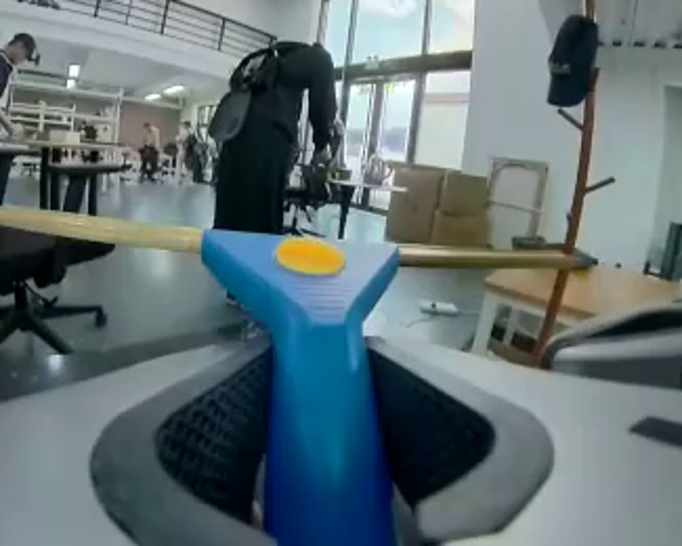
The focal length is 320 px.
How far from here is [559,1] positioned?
1.64 m

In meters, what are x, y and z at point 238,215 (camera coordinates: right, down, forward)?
(-0.468, -0.250, 1.380)

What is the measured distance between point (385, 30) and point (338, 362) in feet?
19.72

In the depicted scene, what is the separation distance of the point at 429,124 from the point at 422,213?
1738 millimetres

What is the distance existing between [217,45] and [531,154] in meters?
5.91

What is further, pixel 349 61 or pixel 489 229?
pixel 349 61

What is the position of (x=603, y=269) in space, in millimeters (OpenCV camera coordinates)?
(1470, 69, 1561)

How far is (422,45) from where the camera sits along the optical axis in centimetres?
404.2

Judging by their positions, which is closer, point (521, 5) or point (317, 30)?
point (521, 5)

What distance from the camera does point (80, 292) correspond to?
4.674ft

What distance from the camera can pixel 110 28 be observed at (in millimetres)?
3409

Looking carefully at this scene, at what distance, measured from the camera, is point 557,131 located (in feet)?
10.19

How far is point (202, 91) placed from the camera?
219.23 inches

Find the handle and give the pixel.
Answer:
(324, 418)

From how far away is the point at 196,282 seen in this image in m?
1.91

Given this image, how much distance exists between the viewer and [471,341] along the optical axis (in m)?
1.75

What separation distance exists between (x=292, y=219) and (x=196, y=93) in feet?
15.95

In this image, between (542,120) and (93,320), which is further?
(542,120)
